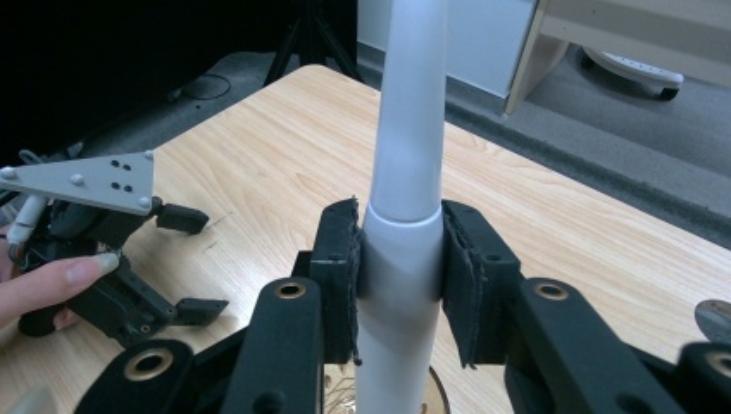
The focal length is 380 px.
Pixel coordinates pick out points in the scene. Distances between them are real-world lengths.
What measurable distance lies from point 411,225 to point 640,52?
1311 mm

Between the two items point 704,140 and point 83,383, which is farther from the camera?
point 704,140

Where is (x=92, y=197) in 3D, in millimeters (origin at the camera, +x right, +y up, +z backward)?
(-154, 5, -210)

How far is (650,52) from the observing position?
1.04 m

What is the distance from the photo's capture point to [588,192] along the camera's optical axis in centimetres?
38.6

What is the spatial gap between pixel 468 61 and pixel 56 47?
1.34m

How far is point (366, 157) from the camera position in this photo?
0.42 meters

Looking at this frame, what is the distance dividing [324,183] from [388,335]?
12.21 inches

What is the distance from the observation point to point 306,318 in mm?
63

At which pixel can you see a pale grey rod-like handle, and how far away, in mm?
[406, 173], 82 mm

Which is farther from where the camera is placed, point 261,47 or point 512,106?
point 261,47

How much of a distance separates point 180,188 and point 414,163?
1.235 feet

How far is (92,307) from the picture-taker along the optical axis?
233 mm

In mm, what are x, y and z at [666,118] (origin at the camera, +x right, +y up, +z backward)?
(1127, 330, -1389)

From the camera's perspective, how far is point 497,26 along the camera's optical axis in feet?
4.08

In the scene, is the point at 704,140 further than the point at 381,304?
Yes

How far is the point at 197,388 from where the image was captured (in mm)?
60

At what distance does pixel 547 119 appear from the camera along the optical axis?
4.575 feet
